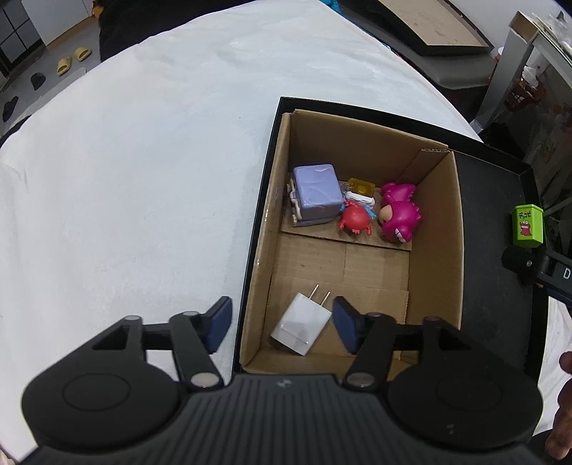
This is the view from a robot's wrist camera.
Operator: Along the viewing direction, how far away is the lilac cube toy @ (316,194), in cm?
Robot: The lilac cube toy @ (316,194) sits about 21.9 cm away.
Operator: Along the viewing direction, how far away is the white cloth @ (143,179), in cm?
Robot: The white cloth @ (143,179) sits about 28.3 cm away.
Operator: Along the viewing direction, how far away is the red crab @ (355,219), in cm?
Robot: The red crab @ (355,219) sits about 23.4 cm away.
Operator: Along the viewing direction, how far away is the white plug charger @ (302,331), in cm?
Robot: The white plug charger @ (302,331) sits about 21.2 cm away.
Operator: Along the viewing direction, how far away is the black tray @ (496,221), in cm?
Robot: The black tray @ (496,221) sits about 27.4 cm away.
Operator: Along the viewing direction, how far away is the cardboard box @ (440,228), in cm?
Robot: The cardboard box @ (440,228) sits about 19.8 cm away.
